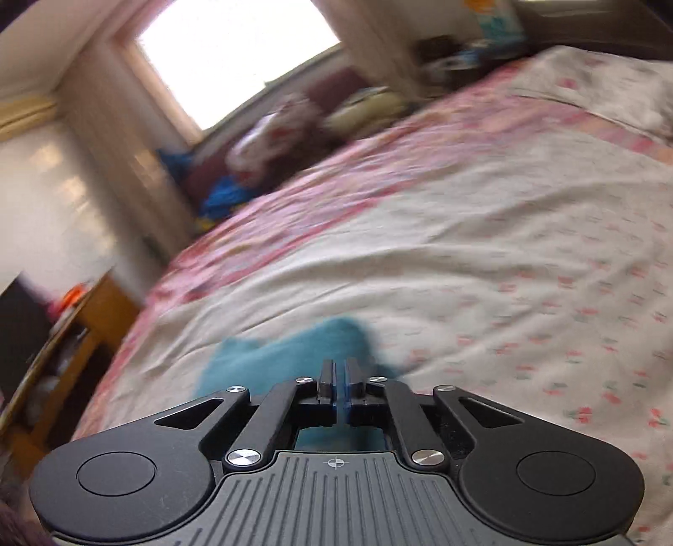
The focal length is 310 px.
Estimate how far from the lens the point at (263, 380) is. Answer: Approx. 9.7 inches
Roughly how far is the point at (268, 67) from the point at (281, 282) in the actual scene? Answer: Approx. 83.7 inches
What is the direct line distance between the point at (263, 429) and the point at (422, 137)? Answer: Approx. 30.8 inches
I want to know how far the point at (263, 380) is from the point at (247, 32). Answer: Approx. 98.0 inches
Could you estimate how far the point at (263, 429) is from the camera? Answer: Approx. 2.7 inches
